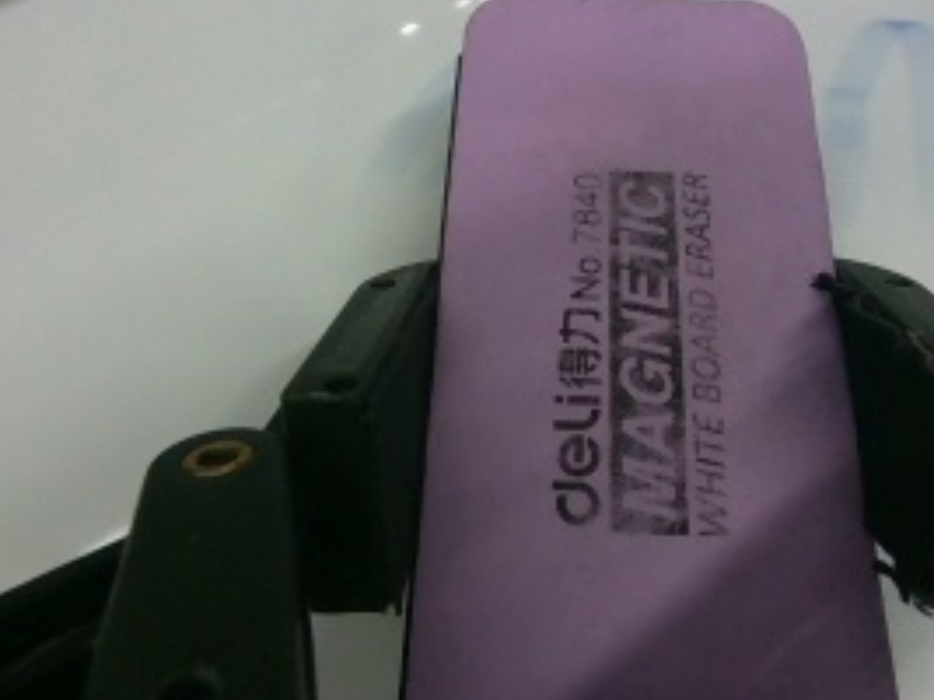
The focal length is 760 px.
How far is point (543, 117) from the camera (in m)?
0.094
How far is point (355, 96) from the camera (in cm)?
14.1
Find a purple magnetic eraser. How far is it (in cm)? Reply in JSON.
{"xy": [645, 568], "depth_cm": 7.4}
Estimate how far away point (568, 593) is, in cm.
7.3
